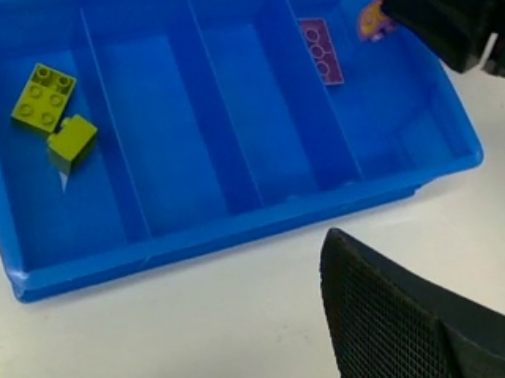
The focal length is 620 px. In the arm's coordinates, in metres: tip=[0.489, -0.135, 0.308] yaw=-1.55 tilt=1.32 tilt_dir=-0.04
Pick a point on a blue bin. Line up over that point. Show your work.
Blue bin: pixel (226, 147)
Where the gripper would land: (59, 368)
Gap right in the picture ≈ 0.105 m
Gap up in the picture ≈ 0.155 m
Picture right, in the arm's axes = (cos(yaw), sin(yaw)) = (cos(-1.55), sin(-1.55)) = (0.021, -1.000)
Picture up, in the arm's axes = (-sin(yaw), cos(yaw)) = (1.000, 0.021)
Move = gap right * picture right + gap up * picture up = 0.105 * (0.021, -1.000) + 0.155 * (1.000, 0.021) = (0.157, -0.102) m
Goal = tip + move = (0.489, -0.135) + (0.157, -0.102) = (0.646, -0.237) m
Length of the move = sqrt(0.157^2 + (-0.102)^2) = 0.187 m
Lined up to begin with (within 0.02 m)? 0.187 >= 0.02, so no
